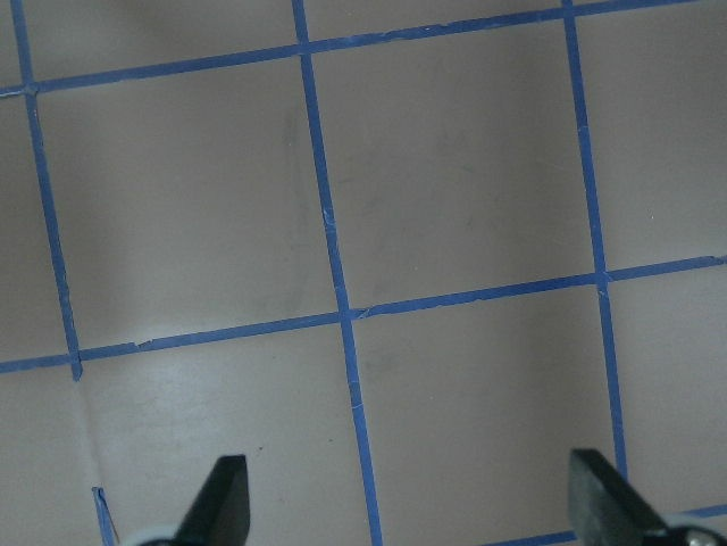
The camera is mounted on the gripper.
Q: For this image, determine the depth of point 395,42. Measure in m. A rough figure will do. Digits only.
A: 0.46
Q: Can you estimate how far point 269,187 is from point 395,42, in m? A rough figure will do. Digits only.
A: 0.17
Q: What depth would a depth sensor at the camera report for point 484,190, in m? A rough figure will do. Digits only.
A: 0.47
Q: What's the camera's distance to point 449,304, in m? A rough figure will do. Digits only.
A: 0.48
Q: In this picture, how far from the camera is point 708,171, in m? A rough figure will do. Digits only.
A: 0.48
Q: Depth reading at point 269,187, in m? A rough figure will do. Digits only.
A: 0.47
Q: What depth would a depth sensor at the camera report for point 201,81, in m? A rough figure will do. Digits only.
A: 0.46
